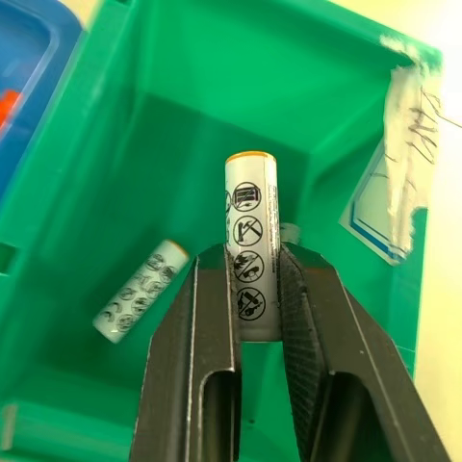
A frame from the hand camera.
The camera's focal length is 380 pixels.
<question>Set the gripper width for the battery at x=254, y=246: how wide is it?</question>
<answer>13mm.</answer>
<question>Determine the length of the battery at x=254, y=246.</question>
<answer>48mm.</answer>
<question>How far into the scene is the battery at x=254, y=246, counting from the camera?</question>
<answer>92mm.</answer>
